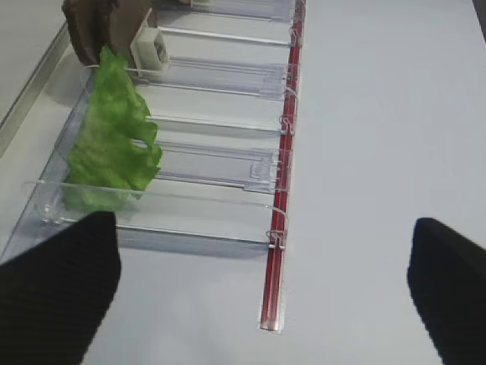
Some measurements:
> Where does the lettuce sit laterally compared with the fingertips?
11.3 centimeters left, more or less.
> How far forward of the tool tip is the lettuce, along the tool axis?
Approximately 15.8 centimeters.
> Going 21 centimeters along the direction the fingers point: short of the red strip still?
no
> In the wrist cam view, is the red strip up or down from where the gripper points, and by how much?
I'd say 11.4 centimeters down.
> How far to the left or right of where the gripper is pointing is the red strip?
Around 0.4 centimeters right.
